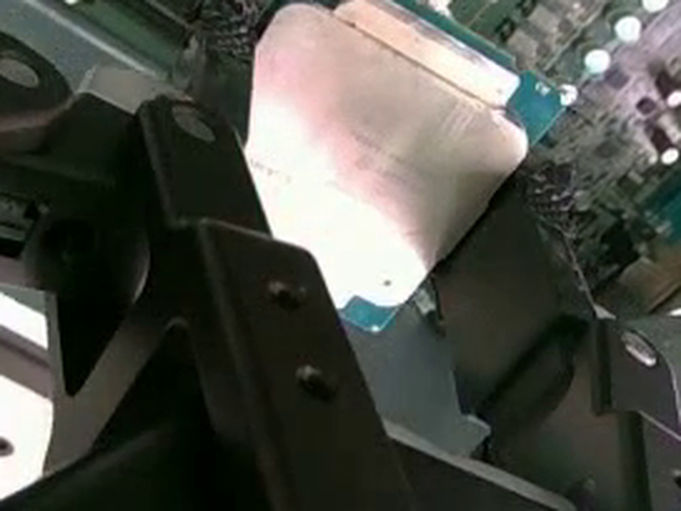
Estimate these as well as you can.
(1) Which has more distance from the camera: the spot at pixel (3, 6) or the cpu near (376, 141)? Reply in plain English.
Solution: Between the spot at pixel (3, 6) and the cpu near (376, 141), the one that lies farther from the camera is the spot at pixel (3, 6).
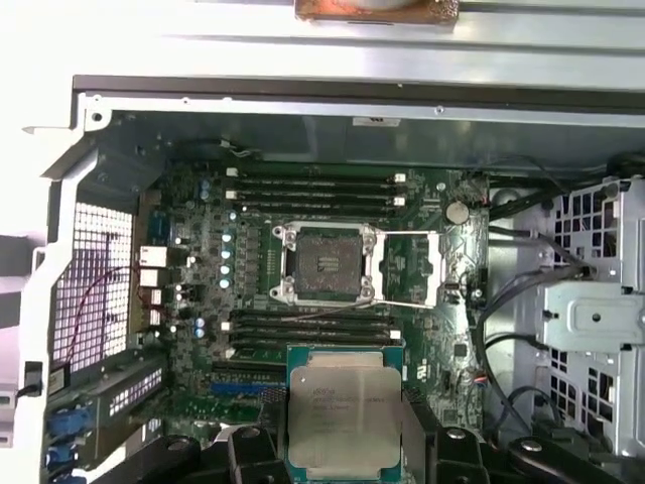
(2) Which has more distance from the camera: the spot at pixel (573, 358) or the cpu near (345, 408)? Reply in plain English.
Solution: Between the spot at pixel (573, 358) and the cpu near (345, 408), the one that lies farther from the camera is the spot at pixel (573, 358).
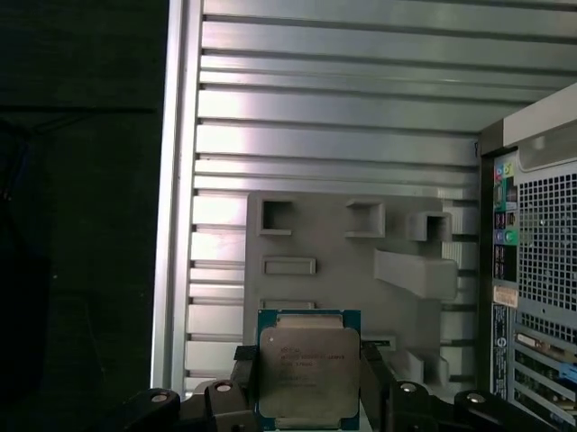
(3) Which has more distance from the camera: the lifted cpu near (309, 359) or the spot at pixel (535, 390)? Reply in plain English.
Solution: Between the lifted cpu near (309, 359) and the spot at pixel (535, 390), the one that lies farther from the camera is the spot at pixel (535, 390).
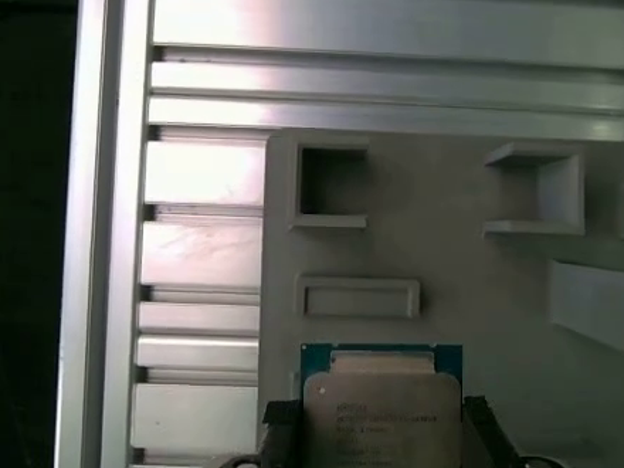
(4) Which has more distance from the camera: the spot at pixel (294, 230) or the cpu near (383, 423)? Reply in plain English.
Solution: Between the spot at pixel (294, 230) and the cpu near (383, 423), the one that lies farther from the camera is the spot at pixel (294, 230).
